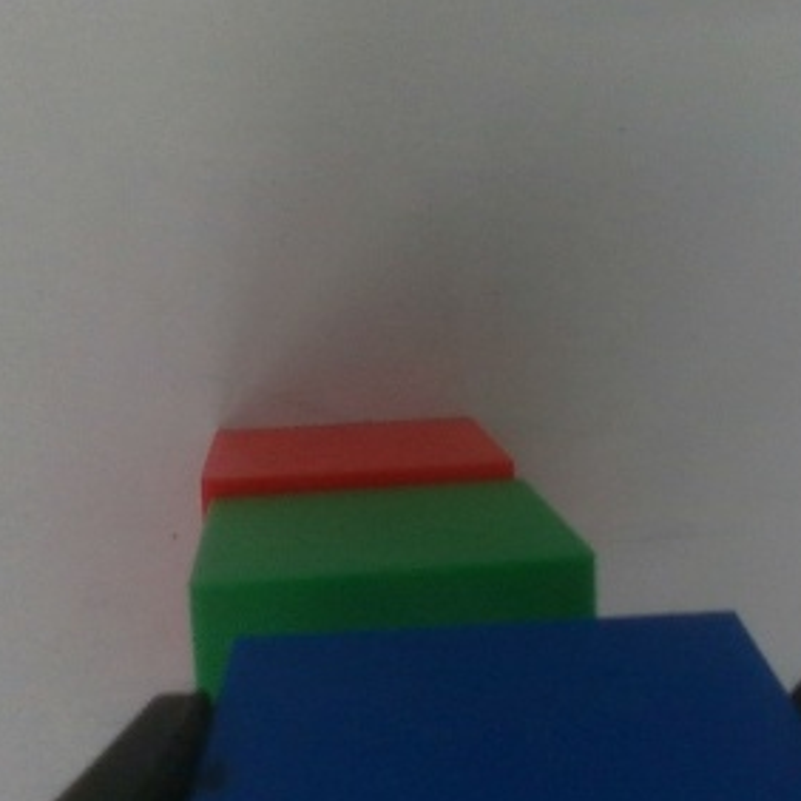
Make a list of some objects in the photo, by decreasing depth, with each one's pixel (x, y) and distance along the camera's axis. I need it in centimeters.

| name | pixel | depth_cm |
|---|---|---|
| red block | [447, 450] | 22.6 |
| green block | [455, 552] | 18.1 |

